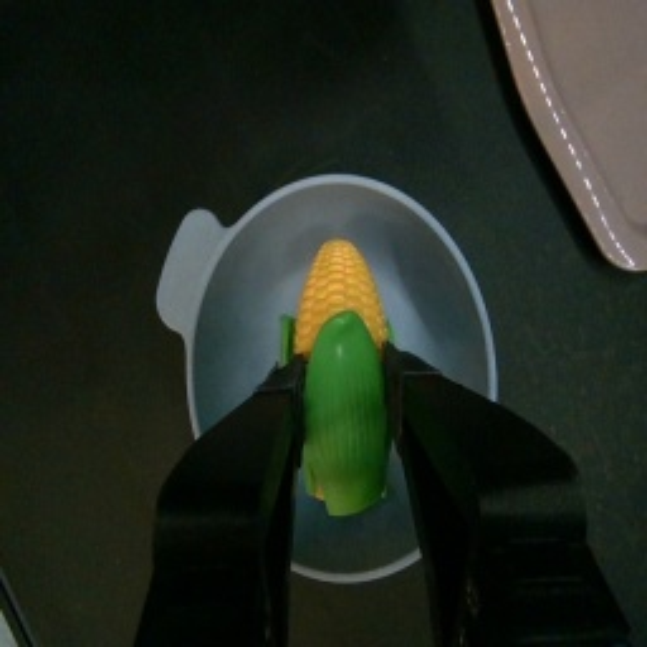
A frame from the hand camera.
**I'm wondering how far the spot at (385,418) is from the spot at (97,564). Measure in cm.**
17.8cm

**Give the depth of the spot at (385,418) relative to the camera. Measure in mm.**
135mm

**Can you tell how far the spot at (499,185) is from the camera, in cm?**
17.8cm

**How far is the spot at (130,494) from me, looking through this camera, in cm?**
20.8cm

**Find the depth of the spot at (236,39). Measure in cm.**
19.4cm

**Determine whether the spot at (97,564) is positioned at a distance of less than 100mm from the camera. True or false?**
False

